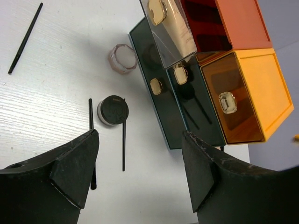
Please report the left/right offset of the pinkish jar near 124,58 from the gripper. (in cm) Digits only. Use signs: + is right.
Answer: -4.7
Should the end effector go left or right so it's aligned with the compact near 112,110?
Answer: left
How far should I advance the hand so its fingertips are level with the pinkish jar near 124,58 (cm)? Digits only.
Answer: 28.5
